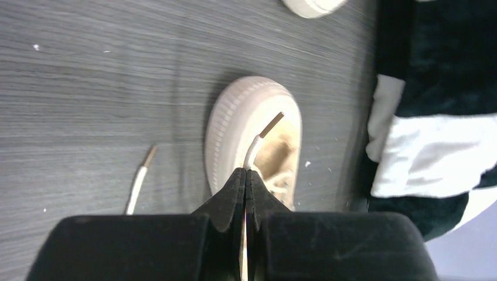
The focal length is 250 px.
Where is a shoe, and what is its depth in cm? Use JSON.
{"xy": [254, 99], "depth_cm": 20.4}
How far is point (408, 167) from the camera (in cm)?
37.6
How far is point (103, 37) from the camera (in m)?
0.165
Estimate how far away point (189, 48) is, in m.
0.203
